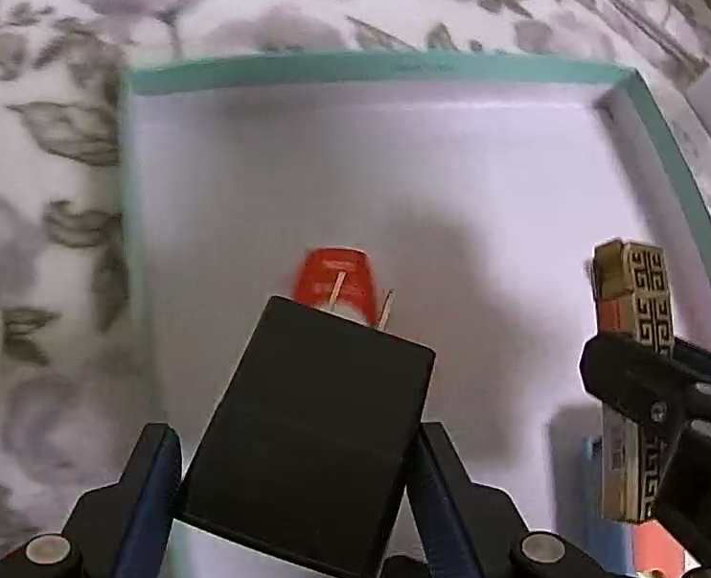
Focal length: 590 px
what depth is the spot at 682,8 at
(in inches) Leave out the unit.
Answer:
13.8
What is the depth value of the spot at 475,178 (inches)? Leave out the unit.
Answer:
9.1
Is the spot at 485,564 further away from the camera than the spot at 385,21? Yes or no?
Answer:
No
